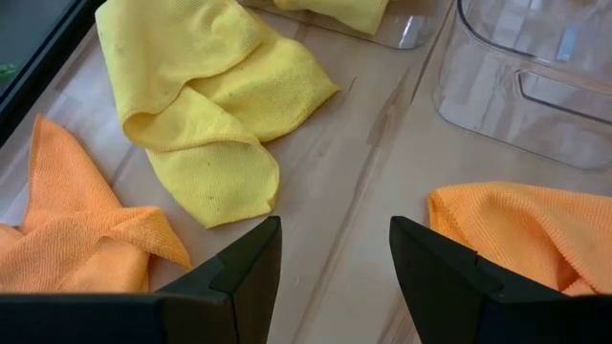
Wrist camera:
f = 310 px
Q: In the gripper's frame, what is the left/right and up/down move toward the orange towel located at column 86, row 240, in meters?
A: In the gripper frame, pointing the fingers straight at the orange towel located at column 86, row 240 calls for a shift of 0.188 m to the left and 0.078 m down.
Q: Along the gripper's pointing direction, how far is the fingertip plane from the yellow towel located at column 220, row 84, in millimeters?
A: 208 mm forward.
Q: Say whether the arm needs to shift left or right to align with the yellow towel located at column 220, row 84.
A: Pretty sure it's left.
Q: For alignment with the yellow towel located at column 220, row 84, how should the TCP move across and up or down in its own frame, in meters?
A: Go 0.095 m to the left and 0.036 m up.
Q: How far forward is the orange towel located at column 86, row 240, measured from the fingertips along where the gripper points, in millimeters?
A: Something like 115 mm.
